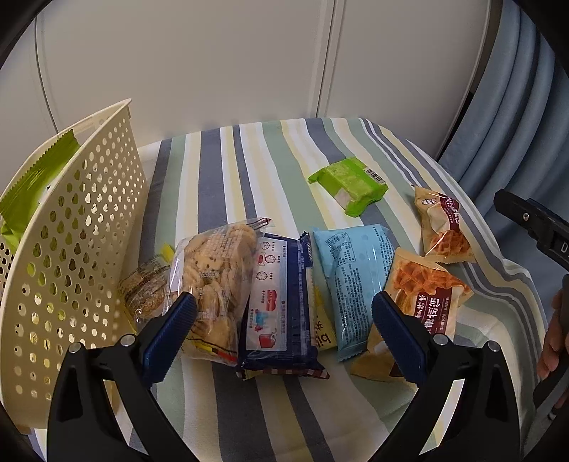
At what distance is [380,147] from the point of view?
0.320 metres

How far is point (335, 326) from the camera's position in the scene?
5.96 inches

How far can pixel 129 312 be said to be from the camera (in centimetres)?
12.7

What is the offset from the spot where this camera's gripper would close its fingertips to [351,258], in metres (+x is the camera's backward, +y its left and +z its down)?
(-0.028, -0.053, -0.016)

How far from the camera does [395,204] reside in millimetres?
244

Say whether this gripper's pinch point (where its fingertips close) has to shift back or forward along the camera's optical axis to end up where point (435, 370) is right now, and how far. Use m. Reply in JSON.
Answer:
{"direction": "back", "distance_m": 0.084}

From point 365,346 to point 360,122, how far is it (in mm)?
364

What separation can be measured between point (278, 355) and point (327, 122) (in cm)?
34.8

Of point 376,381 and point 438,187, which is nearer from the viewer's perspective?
point 376,381

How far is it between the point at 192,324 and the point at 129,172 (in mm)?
158

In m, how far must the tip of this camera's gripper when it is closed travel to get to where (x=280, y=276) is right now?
0.016

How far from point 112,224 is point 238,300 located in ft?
0.392

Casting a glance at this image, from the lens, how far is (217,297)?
11.8 cm

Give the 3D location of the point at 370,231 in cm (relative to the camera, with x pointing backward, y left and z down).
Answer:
(-17.2, -7.3, -0.2)

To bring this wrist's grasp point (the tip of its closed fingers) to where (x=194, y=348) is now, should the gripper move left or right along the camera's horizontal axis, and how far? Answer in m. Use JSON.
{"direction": "left", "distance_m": 0.047}

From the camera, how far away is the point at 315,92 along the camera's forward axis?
298 mm

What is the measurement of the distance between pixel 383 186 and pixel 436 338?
19.7 cm

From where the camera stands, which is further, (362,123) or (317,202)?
(362,123)

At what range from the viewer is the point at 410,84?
305 millimetres

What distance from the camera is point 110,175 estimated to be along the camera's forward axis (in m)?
0.131

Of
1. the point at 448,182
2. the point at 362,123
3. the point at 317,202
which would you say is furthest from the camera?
the point at 362,123

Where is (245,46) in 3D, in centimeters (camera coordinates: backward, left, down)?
(-20.8, 4.8, -24.8)

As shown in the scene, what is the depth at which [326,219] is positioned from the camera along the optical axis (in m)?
0.219

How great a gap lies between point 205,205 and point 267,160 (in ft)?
0.330

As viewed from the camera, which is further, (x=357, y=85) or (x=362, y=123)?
(x=362, y=123)

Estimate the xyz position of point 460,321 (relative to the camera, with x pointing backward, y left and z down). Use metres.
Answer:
(-0.144, -0.169, 0.083)

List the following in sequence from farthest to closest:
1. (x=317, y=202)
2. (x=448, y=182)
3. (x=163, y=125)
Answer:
(x=448, y=182) > (x=163, y=125) > (x=317, y=202)
